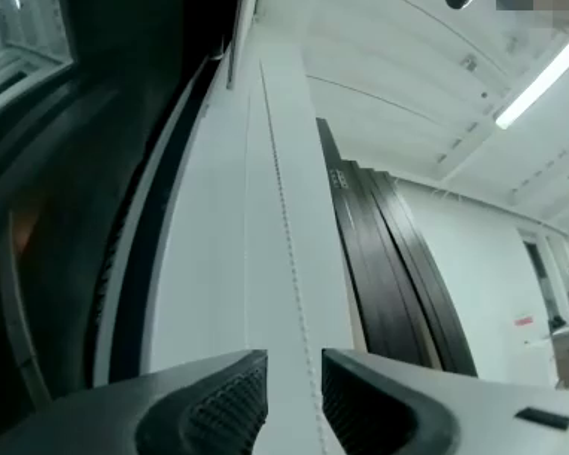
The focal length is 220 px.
Q: Of the surface at (404, 106) and the surface at (237, 214), which one is farther from the camera?
A: the surface at (404, 106)
Q: Of the surface at (417, 252) and the surface at (449, 149), which one is farther from the camera?
A: the surface at (449, 149)
Q: Of the surface at (404, 359) and the surface at (456, 235), which one is farther from the camera?
A: the surface at (456, 235)
